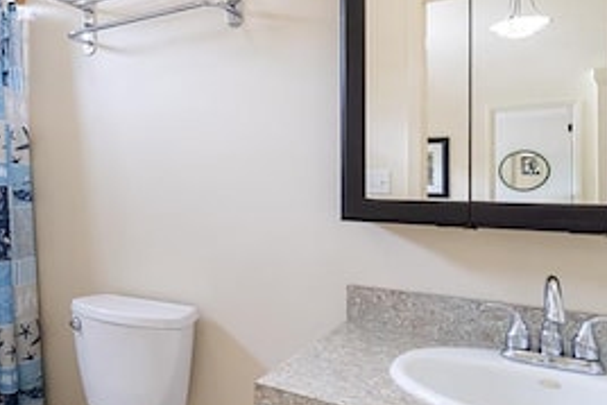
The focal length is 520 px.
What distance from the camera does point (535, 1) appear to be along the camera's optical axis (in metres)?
1.30

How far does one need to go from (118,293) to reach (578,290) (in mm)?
1258

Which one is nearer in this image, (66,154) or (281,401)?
(281,401)

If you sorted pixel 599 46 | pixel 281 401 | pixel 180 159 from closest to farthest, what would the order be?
pixel 281 401
pixel 599 46
pixel 180 159

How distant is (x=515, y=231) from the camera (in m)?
1.35

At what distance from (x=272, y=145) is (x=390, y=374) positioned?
71cm

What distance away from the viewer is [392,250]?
1443 millimetres

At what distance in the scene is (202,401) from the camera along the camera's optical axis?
1.64 meters

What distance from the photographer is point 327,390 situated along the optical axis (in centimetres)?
98

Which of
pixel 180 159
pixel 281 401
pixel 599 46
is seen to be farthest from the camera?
pixel 180 159

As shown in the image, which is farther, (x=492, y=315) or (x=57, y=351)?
(x=57, y=351)

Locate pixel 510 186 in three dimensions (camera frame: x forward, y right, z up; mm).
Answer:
(1312, 402, 37)

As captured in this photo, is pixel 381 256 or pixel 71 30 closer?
pixel 381 256

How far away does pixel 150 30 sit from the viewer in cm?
167

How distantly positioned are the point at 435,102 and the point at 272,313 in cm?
70

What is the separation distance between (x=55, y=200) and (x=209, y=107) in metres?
0.76

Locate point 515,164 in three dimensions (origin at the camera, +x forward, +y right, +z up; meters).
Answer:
(1.32, 0.41, 0.09)

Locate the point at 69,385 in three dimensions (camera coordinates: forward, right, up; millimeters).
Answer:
(1852, -904, -709)

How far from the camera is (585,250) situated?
131cm

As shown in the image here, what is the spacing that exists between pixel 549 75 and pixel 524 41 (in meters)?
0.09

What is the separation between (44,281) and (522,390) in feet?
5.12

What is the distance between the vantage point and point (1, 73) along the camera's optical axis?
173cm

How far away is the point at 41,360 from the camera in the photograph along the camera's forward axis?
6.08ft
